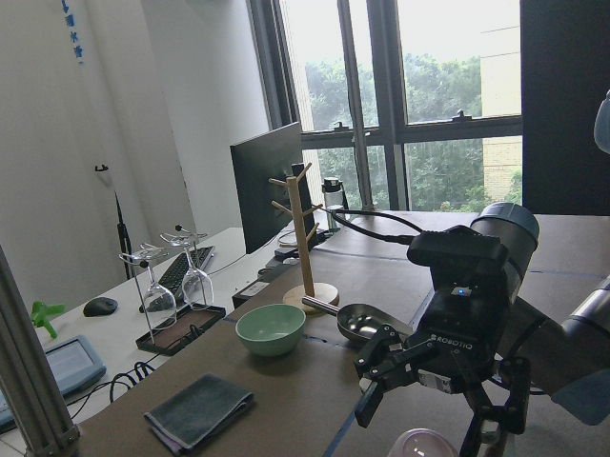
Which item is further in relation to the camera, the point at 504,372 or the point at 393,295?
the point at 393,295

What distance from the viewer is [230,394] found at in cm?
72.3

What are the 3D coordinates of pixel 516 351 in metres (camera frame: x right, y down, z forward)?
(0.233, 0.134, 0.489)

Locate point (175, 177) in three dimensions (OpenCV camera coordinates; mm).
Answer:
(-747, -309, 2558)

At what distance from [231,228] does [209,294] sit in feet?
2.602

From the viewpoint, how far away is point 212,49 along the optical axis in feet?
8.790

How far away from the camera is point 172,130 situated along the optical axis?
2446 millimetres

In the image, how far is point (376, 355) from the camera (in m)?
0.425

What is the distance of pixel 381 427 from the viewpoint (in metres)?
0.631

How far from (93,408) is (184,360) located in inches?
9.09

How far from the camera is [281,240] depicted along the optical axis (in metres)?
1.744

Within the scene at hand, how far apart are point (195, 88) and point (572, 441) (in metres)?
2.504

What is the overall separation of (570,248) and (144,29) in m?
2.186

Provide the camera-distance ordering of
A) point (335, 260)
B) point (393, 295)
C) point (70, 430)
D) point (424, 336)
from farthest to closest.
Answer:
point (335, 260) > point (393, 295) > point (70, 430) > point (424, 336)

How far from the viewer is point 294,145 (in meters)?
1.529

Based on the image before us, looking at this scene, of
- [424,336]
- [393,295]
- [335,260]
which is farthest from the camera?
[335,260]

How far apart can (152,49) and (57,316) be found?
4.999ft

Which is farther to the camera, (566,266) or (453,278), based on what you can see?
(566,266)

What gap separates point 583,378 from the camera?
452 mm

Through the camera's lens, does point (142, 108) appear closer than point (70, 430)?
No

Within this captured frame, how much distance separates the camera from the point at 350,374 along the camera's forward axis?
2.467 feet

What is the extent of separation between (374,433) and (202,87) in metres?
2.413

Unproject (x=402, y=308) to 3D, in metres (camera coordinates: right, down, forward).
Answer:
(0.205, 0.165, 0.935)
